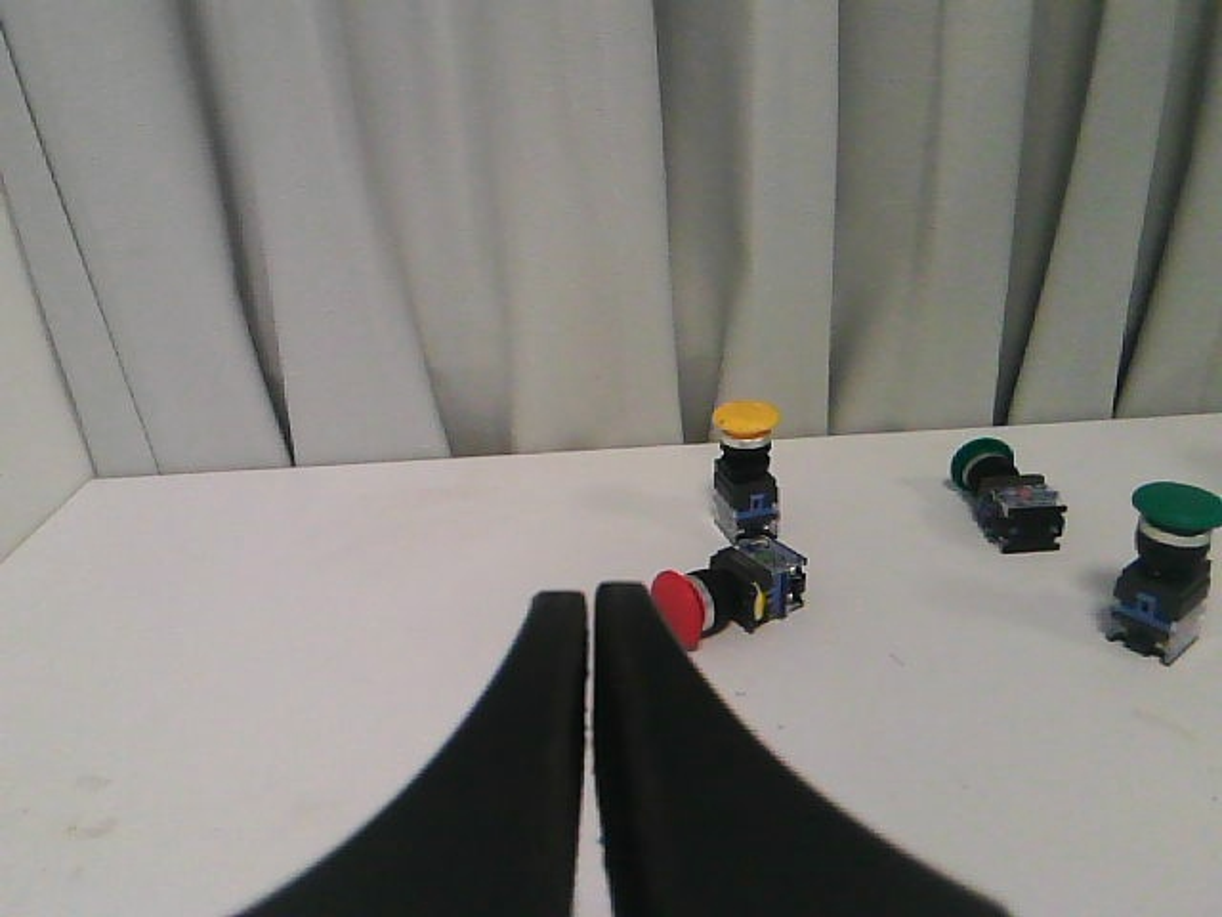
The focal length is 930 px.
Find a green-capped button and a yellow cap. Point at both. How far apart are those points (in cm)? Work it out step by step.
Green-capped button: pixel (1173, 507), depth ~ 42.1 cm
Yellow cap: pixel (739, 419), depth ~ 53.4 cm
Offset across the image ~ 18.1 cm
Depth offset = 53.4 - 42.1 = 11.3 cm
Total distance = sqrt(offset across the image**2 + depth offset**2) = sqrt(18.1**2 + 11.3**2) = 21.3 cm
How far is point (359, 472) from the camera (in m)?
0.680
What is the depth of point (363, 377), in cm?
65.9
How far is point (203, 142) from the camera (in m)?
0.599
